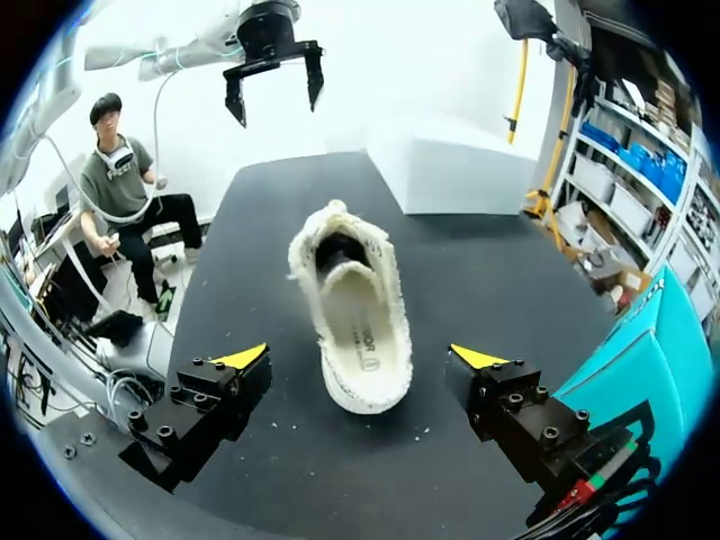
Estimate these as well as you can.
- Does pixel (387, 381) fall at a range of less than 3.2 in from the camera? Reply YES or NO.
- NO
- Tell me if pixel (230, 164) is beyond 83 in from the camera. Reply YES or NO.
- NO
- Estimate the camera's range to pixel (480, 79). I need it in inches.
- 46 in
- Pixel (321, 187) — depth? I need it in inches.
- 19 in
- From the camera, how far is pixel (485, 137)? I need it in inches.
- 16 in
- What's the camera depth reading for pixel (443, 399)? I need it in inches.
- 7 in
